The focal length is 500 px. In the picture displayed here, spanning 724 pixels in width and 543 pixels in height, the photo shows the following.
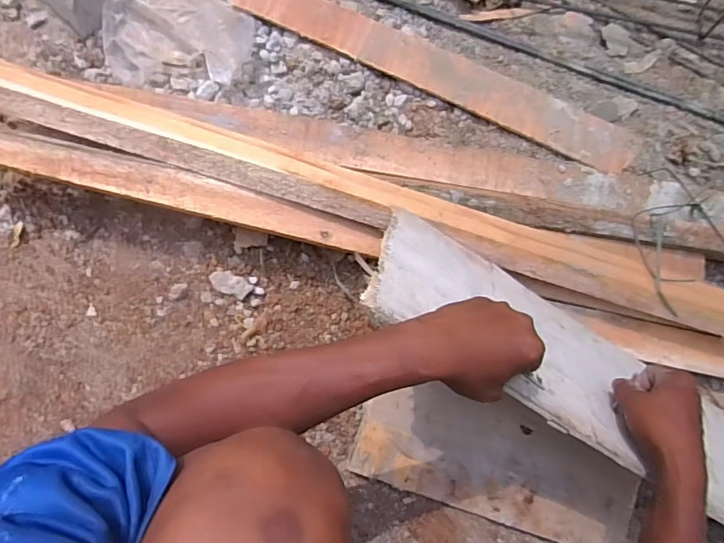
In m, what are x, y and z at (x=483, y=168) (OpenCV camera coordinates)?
(0.184, -0.148, 0.755)

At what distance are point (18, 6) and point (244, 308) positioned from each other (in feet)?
1.900

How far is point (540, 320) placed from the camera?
601 mm

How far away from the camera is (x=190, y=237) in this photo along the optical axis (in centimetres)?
76.3

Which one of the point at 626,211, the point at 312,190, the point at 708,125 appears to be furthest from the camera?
the point at 708,125

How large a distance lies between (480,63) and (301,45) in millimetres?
282

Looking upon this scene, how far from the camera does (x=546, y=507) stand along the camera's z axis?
628 mm

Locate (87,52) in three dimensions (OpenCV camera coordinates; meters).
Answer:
(-0.408, -0.321, 0.844)

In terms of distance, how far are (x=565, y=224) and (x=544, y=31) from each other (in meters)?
0.344

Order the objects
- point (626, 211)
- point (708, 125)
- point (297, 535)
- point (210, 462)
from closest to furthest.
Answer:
point (297, 535) < point (210, 462) < point (626, 211) < point (708, 125)

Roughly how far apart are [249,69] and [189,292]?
0.360 m

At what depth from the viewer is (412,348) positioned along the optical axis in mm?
373

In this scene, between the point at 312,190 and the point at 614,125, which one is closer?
the point at 312,190

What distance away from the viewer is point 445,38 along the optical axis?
33.29 inches

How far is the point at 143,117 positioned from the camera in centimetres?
68.6

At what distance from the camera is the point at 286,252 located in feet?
2.478

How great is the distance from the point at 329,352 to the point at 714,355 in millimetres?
598

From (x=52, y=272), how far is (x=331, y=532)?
0.652 metres

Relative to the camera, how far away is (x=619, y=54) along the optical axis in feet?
2.759

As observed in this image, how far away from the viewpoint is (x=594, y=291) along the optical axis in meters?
0.650

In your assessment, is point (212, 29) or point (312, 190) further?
point (212, 29)

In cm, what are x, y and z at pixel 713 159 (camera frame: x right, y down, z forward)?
(57.7, -18.0, 79.8)

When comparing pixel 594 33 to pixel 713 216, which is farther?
pixel 594 33
